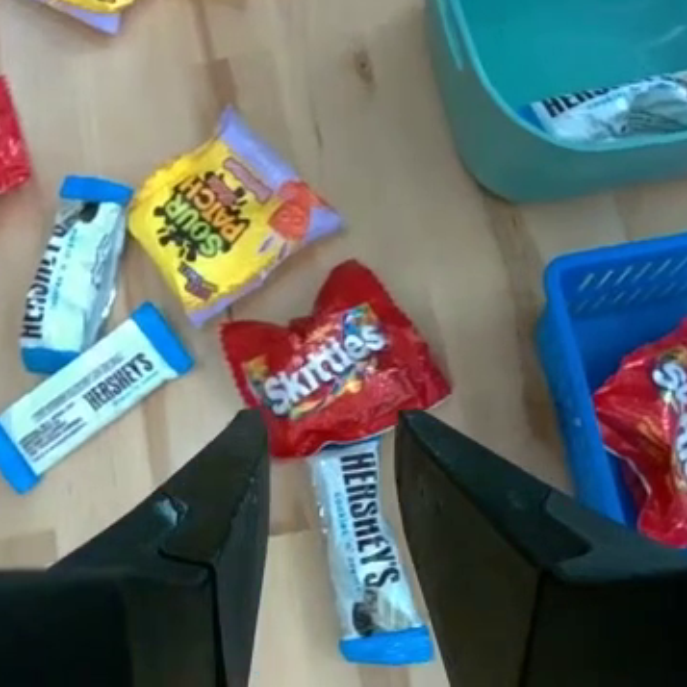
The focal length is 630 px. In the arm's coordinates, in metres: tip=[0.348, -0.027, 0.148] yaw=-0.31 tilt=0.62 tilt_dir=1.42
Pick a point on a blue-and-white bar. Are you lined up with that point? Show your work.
Blue-and-white bar: at (362, 543)
Going straight down, the gripper lands at: (355, 476)
Error right in the image ~ 0.003 m
Error up in the image ~ -0.024 m
Image right, in the arm's axes = (cos(yaw), sin(yaw)) = (cos(-0.31), sin(-0.31)) = (0.952, -0.305)
Image up, in the arm's axes = (-sin(yaw), cos(yaw)) = (0.305, 0.952)
Move = error right * image right + error up * image up = 0.003 * (0.952, -0.305) + (-0.024) * (0.305, 0.952) = (-0.004, -0.024) m
New position = tip + move = (0.348, -0.027) + (-0.004, -0.024) = (0.344, -0.051) m
Distance to move = sqrt((-0.004)**2 + (-0.024)**2) = 0.024 m
Lined up (within 0.02 m)? 0.024 >= 0.02, so no
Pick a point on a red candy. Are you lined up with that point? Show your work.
Red candy: at (331, 370)
Going straight down, the gripper lands at: (355, 476)
Error right in the image ~ -0.007 m
Error up in the image ~ 0.040 m
Image right, in the arm's axes = (cos(yaw), sin(yaw)) = (cos(-0.31), sin(-0.31)) = (0.952, -0.305)
Image up, in the arm's axes = (-sin(yaw), cos(yaw)) = (0.305, 0.952)
Move = error right * image right + error up * image up = -0.007 * (0.952, -0.305) + 0.040 * (0.305, 0.952) = (0.006, 0.040) m
New position = tip + move = (0.348, -0.027) + (0.006, 0.040) = (0.354, 0.013) m
Distance to move = sqrt(0.006**2 + 0.040**2) = 0.040 m
Lined up (within 0.02 m)? 0.040 >= 0.02, so no
